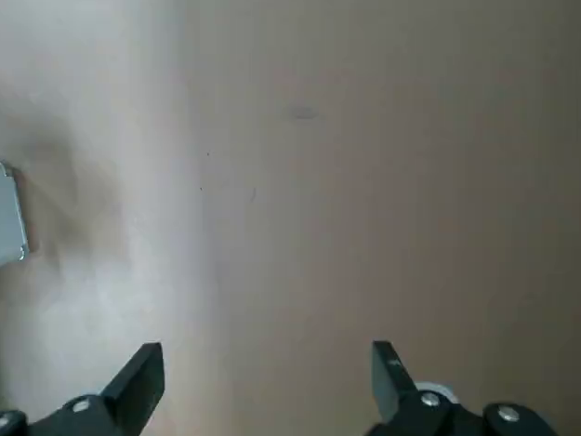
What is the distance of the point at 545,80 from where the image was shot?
1.753 feet

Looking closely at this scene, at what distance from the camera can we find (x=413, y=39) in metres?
0.534

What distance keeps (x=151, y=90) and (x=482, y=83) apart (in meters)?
0.508

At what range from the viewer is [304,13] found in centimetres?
53.5

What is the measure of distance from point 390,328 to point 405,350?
47 millimetres

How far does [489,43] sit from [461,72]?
5.5 centimetres

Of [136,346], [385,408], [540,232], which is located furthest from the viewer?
[136,346]

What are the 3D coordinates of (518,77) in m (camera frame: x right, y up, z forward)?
(0.341, 0.210, 0.535)

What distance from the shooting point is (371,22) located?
53.3 centimetres

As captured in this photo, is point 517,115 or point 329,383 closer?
point 517,115

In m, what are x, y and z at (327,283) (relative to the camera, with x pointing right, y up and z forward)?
(0.061, -0.108, 0.596)

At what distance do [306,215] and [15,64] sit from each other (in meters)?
0.519

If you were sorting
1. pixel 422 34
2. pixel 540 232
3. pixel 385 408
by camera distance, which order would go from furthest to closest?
pixel 540 232 → pixel 422 34 → pixel 385 408

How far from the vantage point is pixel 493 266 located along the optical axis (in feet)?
1.901

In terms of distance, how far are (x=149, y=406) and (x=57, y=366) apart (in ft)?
2.203

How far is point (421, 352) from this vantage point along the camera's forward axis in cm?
60.7

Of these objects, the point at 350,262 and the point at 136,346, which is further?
the point at 136,346

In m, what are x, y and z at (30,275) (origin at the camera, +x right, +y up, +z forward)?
(-0.452, -0.100, 0.619)

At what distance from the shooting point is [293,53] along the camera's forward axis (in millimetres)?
544

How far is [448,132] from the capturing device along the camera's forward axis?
552 millimetres

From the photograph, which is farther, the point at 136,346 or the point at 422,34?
the point at 136,346

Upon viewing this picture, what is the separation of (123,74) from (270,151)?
26.0 centimetres

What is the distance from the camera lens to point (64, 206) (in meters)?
0.597
